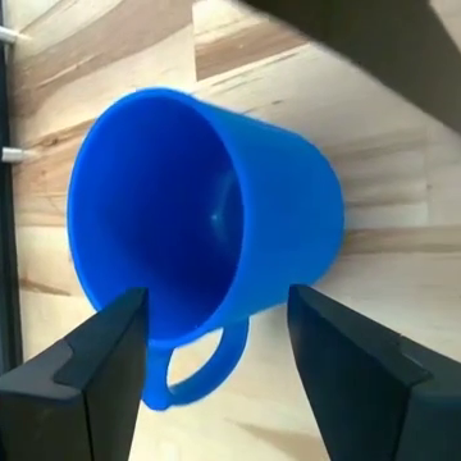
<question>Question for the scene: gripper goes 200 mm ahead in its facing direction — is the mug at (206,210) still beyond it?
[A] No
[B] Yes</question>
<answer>A</answer>
